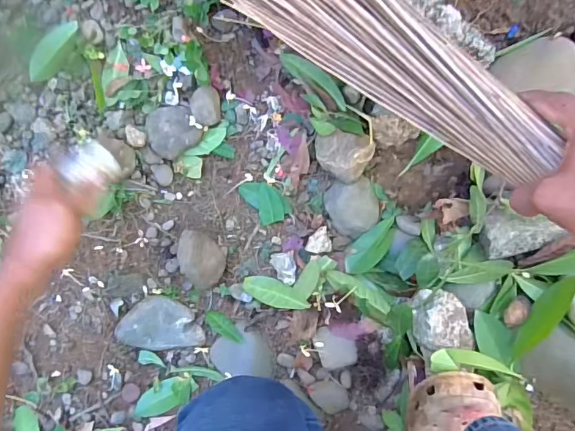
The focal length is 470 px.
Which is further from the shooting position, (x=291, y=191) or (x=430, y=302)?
(x=291, y=191)

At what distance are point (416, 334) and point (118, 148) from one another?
438 millimetres

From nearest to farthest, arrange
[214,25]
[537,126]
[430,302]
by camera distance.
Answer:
[537,126]
[430,302]
[214,25]

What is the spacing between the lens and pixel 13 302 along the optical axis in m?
0.371

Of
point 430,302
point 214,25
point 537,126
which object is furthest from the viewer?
point 214,25

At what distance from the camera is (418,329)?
54.4 cm

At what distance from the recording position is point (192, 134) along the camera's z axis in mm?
615

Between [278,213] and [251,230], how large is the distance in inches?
1.81

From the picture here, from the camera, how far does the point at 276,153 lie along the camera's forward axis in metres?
0.615

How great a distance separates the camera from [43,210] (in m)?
0.393

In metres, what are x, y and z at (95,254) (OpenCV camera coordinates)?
(-0.276, 0.056, 0.659)

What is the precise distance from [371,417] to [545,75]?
1.500 ft

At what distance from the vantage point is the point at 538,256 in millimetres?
558

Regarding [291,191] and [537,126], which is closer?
[537,126]

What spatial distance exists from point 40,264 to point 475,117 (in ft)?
1.238

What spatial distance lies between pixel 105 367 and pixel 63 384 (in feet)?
0.218

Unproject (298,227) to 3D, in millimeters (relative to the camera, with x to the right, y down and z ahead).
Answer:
(14, 16, 620)

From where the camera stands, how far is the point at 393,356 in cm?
56.7

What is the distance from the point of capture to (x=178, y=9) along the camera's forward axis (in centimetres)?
60.0

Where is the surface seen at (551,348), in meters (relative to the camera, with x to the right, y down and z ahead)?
(0.307, 0.156, 0.547)

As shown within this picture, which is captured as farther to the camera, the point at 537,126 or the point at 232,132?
the point at 232,132

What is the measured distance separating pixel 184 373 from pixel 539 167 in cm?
50.3

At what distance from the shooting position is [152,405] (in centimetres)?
63.2
